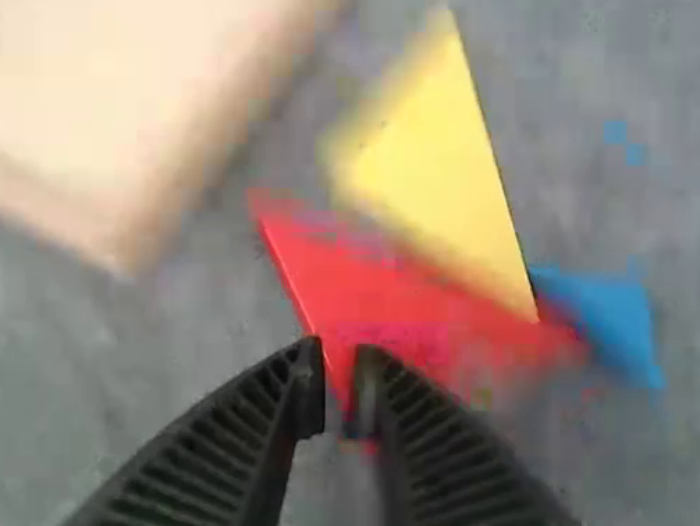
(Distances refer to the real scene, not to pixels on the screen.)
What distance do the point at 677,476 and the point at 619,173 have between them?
0.074 m

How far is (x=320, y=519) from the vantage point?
0.135m

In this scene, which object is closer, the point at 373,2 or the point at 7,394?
the point at 7,394

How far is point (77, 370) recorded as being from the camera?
130 mm

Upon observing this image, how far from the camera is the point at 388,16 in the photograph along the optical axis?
14.9 cm

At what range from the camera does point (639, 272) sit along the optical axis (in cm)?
15.1

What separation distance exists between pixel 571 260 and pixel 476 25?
62 mm

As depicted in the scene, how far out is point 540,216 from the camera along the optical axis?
14.8 cm

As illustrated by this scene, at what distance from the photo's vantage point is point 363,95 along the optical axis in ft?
0.476

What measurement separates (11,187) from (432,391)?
0.094 metres

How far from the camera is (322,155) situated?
0.142m

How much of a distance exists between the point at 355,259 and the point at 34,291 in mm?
66

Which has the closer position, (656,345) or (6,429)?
(6,429)

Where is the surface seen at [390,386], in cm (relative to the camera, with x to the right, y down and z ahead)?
(0.7, 2.3, 11.5)

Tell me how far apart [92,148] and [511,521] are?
0.355ft

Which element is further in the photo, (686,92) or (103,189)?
(686,92)

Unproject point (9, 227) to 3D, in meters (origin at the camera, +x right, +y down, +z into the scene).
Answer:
(-0.069, -0.007, 0.130)

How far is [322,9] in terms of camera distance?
0.146m

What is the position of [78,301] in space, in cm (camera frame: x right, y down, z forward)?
(-5.5, 0.8, 13.1)

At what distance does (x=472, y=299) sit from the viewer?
14.4 cm
